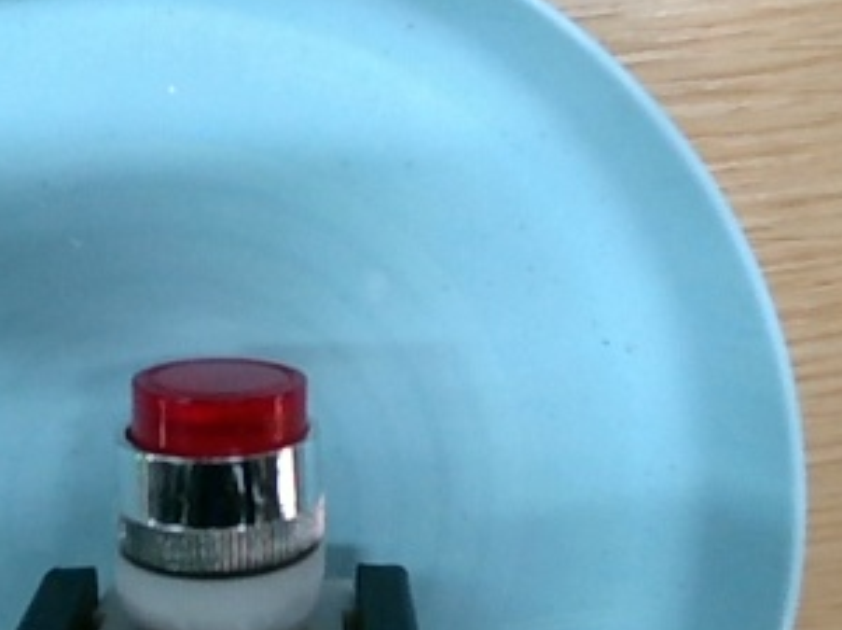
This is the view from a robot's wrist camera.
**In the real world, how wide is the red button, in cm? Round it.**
2 cm

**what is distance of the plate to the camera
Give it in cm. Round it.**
15 cm

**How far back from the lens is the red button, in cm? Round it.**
14 cm

